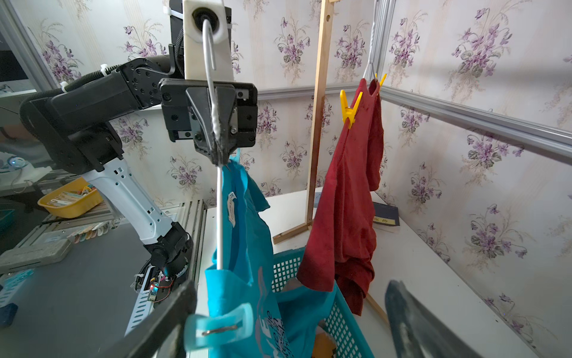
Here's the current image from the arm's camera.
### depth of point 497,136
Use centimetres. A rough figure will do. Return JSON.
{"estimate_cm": 46}

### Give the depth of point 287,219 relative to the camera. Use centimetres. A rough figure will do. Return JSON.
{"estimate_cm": 74}

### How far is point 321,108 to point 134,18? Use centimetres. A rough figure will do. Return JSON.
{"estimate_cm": 55}

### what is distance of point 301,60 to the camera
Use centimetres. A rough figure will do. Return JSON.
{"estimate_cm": 70}

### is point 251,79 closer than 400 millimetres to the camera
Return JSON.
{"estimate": false}

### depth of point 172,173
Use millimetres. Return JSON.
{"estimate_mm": 769}

